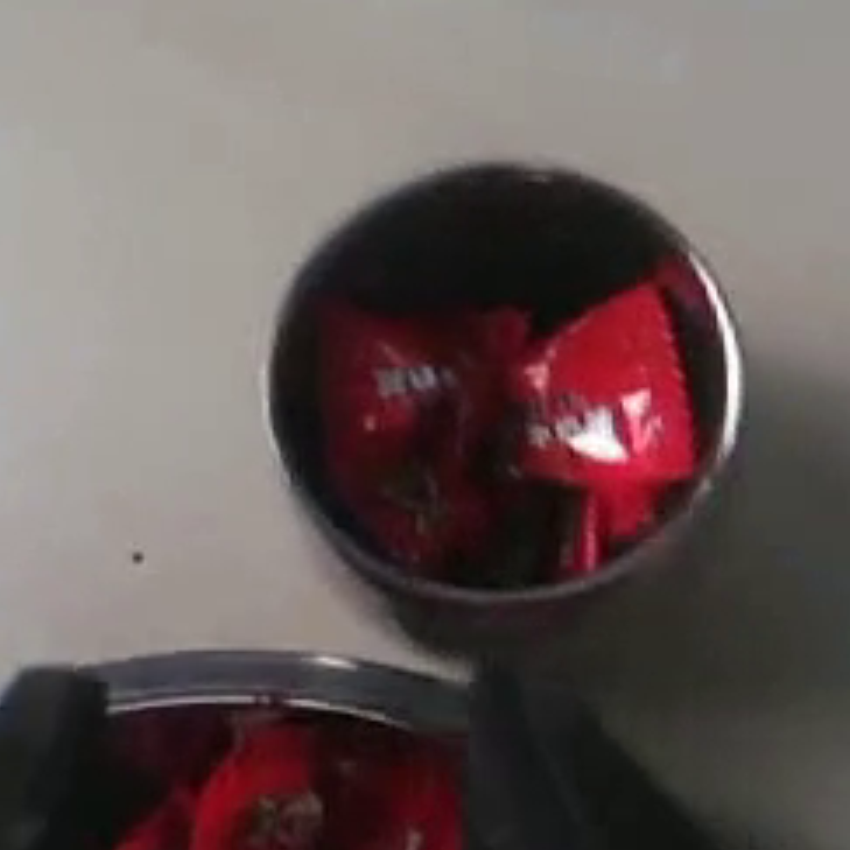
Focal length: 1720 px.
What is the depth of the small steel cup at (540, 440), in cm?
24.6
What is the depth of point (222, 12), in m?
0.350
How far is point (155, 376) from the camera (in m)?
0.328
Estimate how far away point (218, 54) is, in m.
0.347
